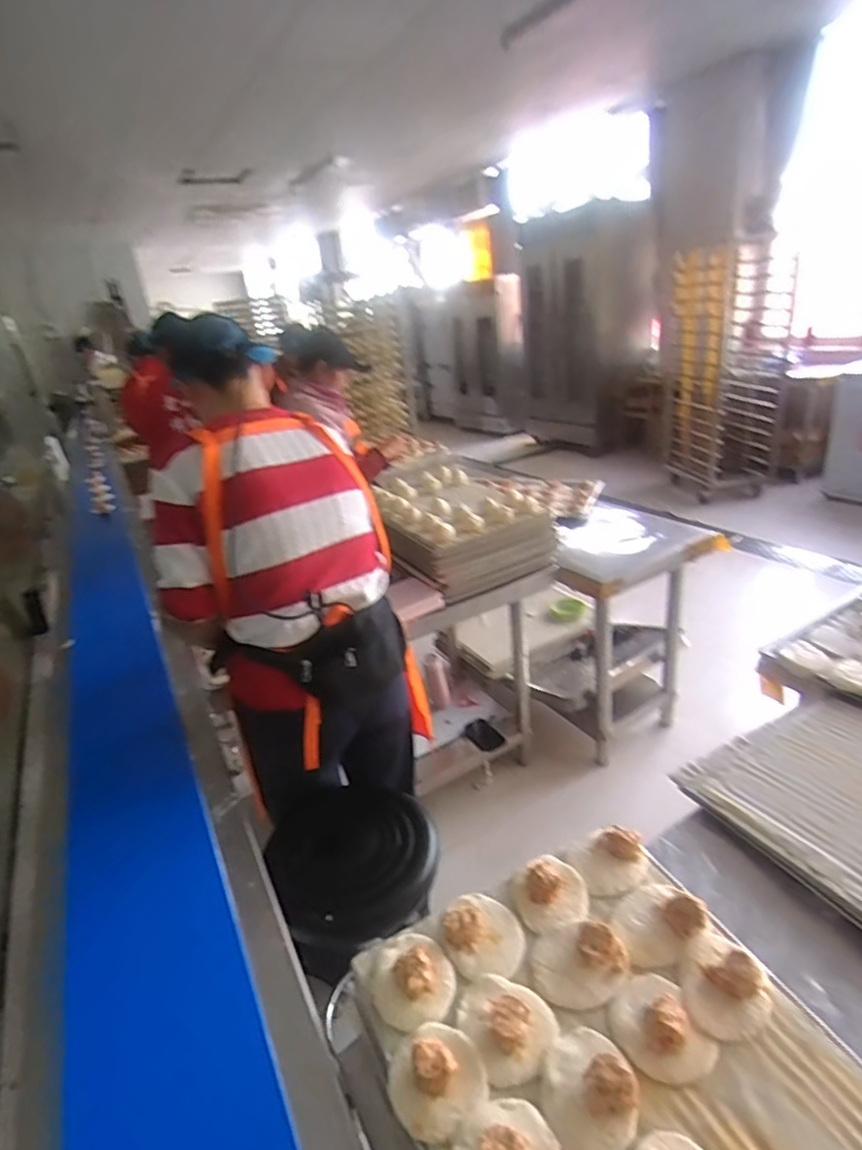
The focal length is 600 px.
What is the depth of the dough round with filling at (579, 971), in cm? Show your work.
Endpoints: (528, 966), (630, 966)
True span ≈ 11.3 cm
Span in the image = 630 - 528 = 102 px
Distance from the camera = focal length · true span / span in the image = 600 · 11.3 / 102 = 66.5 cm
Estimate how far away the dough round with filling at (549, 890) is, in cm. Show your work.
Endpoints: (512, 905), (584, 880)
True span ≈ 9.5 cm
Span in the image = √((584 - 512)² + (905 - 880)²) = 76 px
Distance from the camera = focal length · true span / span in the image = 600 · 9.5 / 76 = 75.0 cm
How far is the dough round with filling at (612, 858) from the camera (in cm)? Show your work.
Endpoints: (584, 880), (642, 841)
True span ≈ 9.2 cm
Span in the image = √((642 - 584)² + (880 - 841)²) = 70 px
Distance from the camera = focal length · true span / span in the image = 600 · 9.2 / 70 = 78.9 cm
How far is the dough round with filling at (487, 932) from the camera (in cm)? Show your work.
Endpoints: (440, 937), (525, 937)
True span ≈ 10.1 cm
Span in the image = 525 - 440 = 85 px
Distance from the camera = focal length · true span / span in the image = 600 · 10.1 / 85 = 71.3 cm
